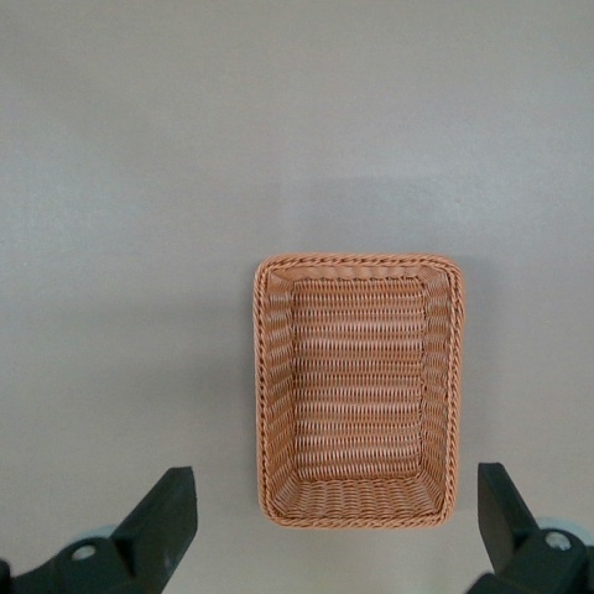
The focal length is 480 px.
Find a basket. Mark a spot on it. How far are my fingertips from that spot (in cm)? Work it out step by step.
Where the fingertips would meet: pixel (337, 473), depth ≈ 16.4 cm
Basket: pixel (359, 333), depth ≈ 61.5 cm
Ahead = object depth − fingertip depth = 61.5 − 16.4 = 45.1 cm
Right of the fingertips ≈ -0.2 cm
Down from the fingertips ≈ -1.6 cm
Straight-line distance = √(ahead² + right² + down²) = √(45.1² + (-0.2)² + (-1.6)²) = 45.1 cm
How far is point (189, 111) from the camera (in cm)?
58.6
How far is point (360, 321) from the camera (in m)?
0.613
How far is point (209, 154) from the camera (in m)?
0.592
